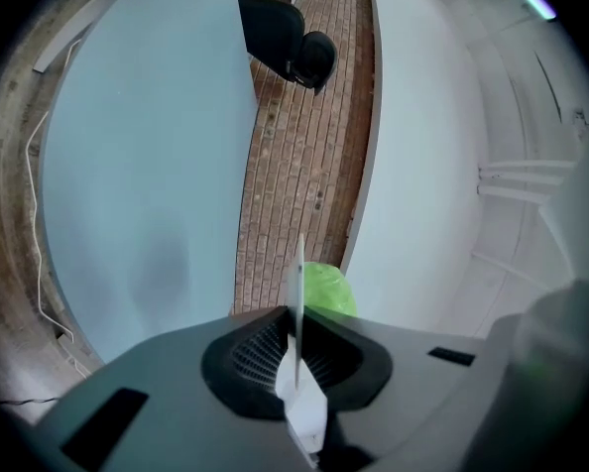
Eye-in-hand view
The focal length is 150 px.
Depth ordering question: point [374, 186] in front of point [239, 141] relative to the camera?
No.

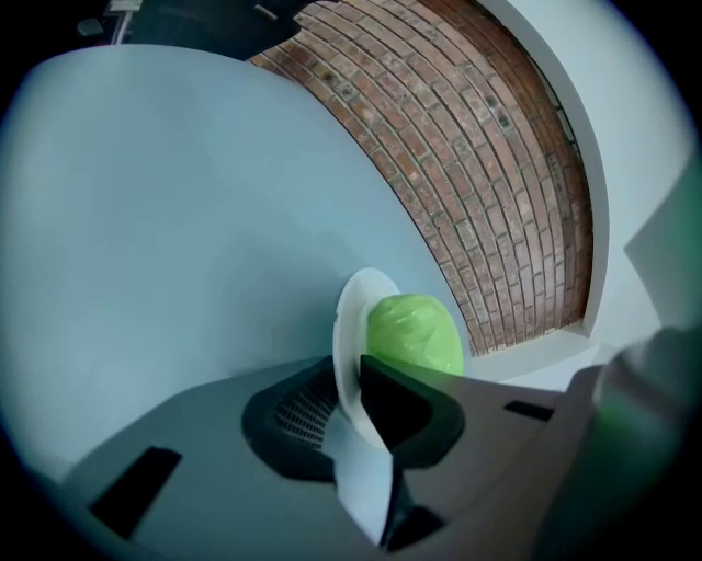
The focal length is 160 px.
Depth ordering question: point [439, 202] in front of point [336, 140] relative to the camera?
No.

